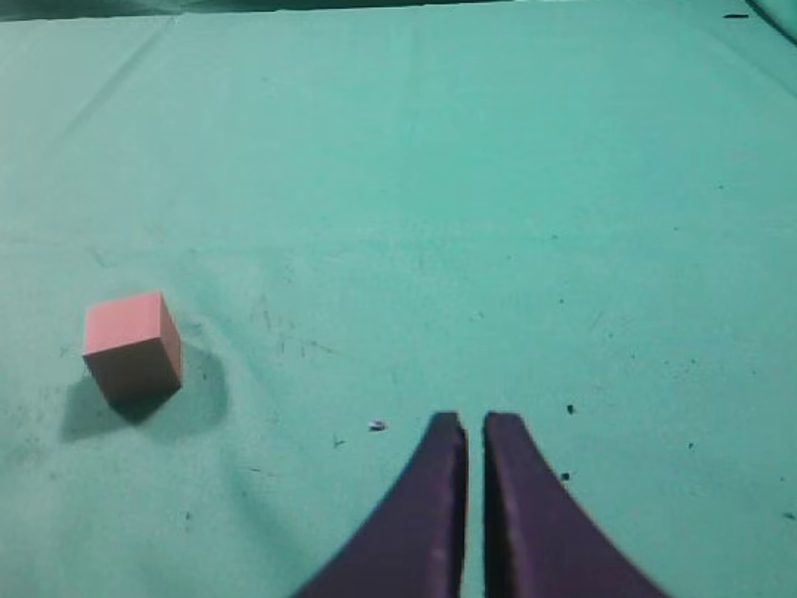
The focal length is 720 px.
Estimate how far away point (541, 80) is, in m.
0.57
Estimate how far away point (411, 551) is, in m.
0.08
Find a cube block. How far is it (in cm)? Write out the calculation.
Location: (133, 339)
Edge pixels: (121, 299), (141, 395)
Size in pixels = sqrt((141 - 121)^2 + (395 - 299)^2) = 98 px
True size: about 4.3 cm
Distance from the camera = focal length * true size / size in pixels = 720 * 4.3 / 98 = 31.6 cm
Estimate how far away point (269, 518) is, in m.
0.27
